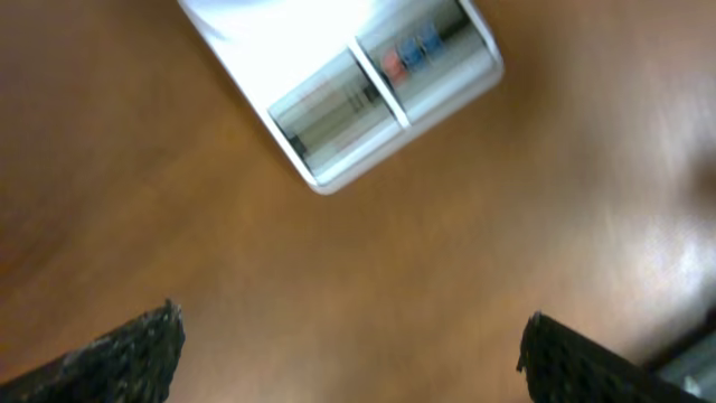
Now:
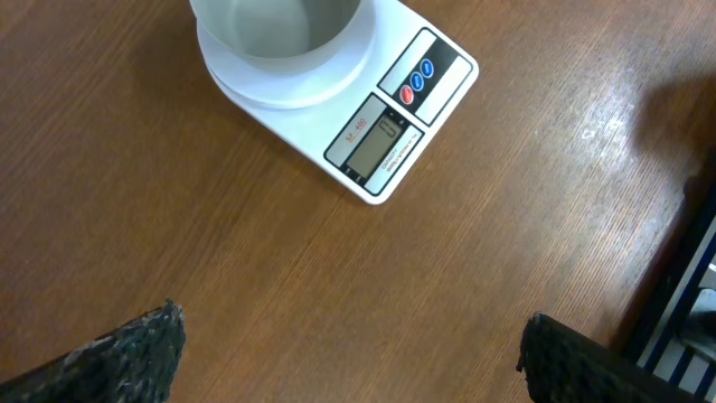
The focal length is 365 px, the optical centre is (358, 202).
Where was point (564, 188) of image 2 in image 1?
[548, 237]
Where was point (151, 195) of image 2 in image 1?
[84, 96]
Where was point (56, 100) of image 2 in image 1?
out of view
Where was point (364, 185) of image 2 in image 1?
[305, 158]
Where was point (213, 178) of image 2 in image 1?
[151, 97]
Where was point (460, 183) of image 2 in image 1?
[424, 190]
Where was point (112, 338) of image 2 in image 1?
on the gripper
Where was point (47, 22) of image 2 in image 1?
out of view
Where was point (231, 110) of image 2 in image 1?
[190, 22]
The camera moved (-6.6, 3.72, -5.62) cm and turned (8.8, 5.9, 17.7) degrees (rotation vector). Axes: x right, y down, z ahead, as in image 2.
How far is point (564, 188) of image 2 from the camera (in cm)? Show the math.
In image 1: (548, 237)
Lens distortion: small
With the camera's turn undone = (548, 237) rotated by (-8.8, -5.9, -17.7) degrees = (515, 238)
Shift in y = 238 - 188 = 50 px
Pixels from centre = 238 - 202 = 36 px
Depth = (focal length * move down - pixels from centre * move ahead) / shift = (365 * 3.72 - 36 * (-5.62)) / 50 = (1357.8 - (-202.32)) / 50 = 1560.12 / 50 = 31.2 cm
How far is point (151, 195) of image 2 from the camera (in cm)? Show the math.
In image 1: (84, 96)
Lens distortion: small
With the camera's turn undone = (84, 96) rotated by (-8.8, -5.9, -17.7) degrees = (13, 247)
Shift in x = 13 - 151 = -138 px
Pixels from centre = 13 - 358 = -345 px
Depth = (focal length * move right - pixels from centre * move ahead) / shift = (365 * (-6.6) - (-345) * (-5.62)) / (-138) = (-2409 - 1938.9) / (-138) = -4347.9 / (-138) = 31.5 cm
